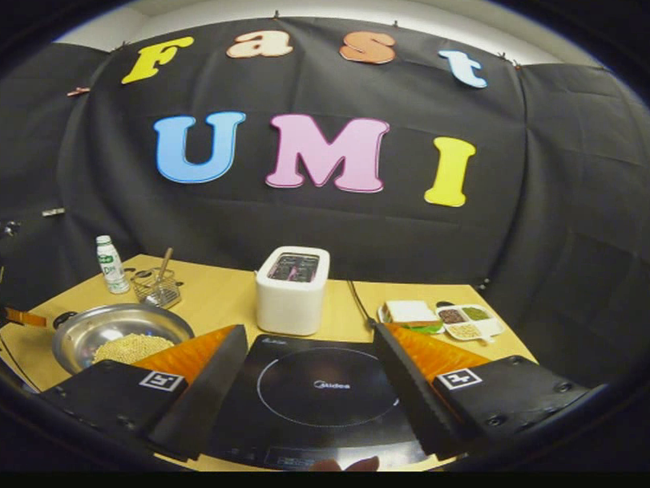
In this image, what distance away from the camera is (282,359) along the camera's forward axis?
33.5 cm

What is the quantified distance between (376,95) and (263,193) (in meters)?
0.538

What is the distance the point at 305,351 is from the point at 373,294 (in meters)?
0.328

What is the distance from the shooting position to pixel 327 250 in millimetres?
827

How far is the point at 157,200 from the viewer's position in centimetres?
75.6

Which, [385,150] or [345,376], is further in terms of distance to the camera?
[385,150]

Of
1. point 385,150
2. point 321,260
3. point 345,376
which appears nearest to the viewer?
point 345,376

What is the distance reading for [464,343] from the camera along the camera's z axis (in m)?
0.418

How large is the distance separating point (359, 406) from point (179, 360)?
0.881ft

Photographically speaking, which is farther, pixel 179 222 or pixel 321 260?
pixel 179 222

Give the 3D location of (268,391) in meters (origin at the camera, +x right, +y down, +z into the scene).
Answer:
(-0.073, 0.226, 0.261)

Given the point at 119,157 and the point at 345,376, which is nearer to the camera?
the point at 345,376

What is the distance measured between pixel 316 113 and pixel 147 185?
2.269 feet

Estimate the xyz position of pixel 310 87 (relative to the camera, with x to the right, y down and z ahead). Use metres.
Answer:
(-0.036, -0.578, 0.626)

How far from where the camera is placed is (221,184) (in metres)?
0.762

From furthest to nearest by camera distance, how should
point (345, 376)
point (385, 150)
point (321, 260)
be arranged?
point (385, 150), point (321, 260), point (345, 376)

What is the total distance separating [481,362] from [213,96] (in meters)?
0.982

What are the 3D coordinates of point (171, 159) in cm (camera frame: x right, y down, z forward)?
(-56.9, -36.5, 71.3)

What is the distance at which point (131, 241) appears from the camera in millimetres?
759

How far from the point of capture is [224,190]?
77.0cm

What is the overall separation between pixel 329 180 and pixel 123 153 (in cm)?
80.8

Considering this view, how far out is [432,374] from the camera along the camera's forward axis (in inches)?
3.14

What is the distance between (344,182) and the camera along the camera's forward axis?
745 mm
